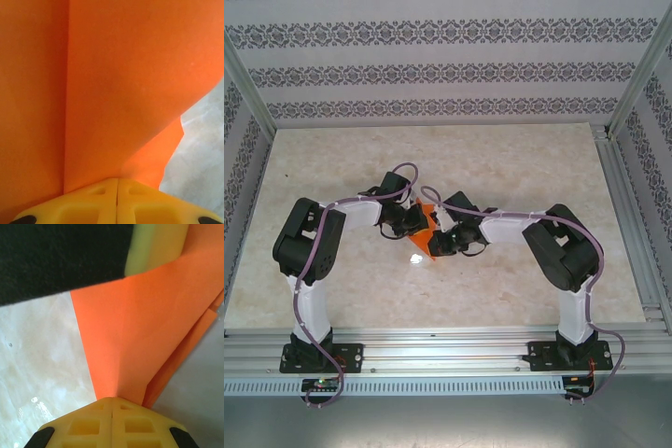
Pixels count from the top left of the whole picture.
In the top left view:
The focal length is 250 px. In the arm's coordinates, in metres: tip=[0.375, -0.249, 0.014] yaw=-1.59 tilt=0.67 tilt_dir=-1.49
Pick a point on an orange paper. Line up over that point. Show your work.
Orange paper: pixel (138, 57)
Where the gripper would land: (115, 188)
Gap right in the image ≈ 0.009 m
Gap up in the image ≈ 0.048 m
Image right, in the arm's axes = (cos(yaw), sin(yaw)) = (cos(-1.59), sin(-1.59)) = (-0.019, -1.000)
Image up, in the arm's axes = (-sin(yaw), cos(yaw)) = (1.000, -0.019)
Move = gap right × image right + gap up × image up = 0.009 × (-0.019, -1.000) + 0.048 × (1.000, -0.019) = (0.048, -0.010) m
Target = tip + move = (0.375, -0.249) + (0.048, -0.010) = (0.423, -0.259) m
Length of the move = √(0.048² + (-0.010)²) = 0.049 m
Already lined up (within 0.02 m)? 0.049 ≥ 0.02, so no
